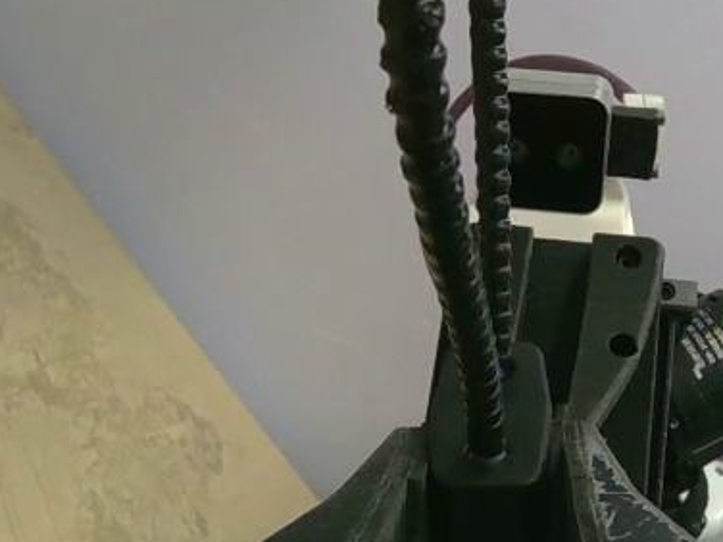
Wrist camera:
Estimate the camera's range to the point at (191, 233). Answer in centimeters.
Somewhere near 82 cm.

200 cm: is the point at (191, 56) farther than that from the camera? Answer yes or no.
no

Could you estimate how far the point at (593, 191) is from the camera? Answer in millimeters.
Depth: 267 mm.

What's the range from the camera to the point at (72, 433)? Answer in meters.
Looks like 0.57 m.

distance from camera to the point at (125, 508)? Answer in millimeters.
It's 568 mm away.

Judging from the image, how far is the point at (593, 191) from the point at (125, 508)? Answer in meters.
I'd say 0.42 m.

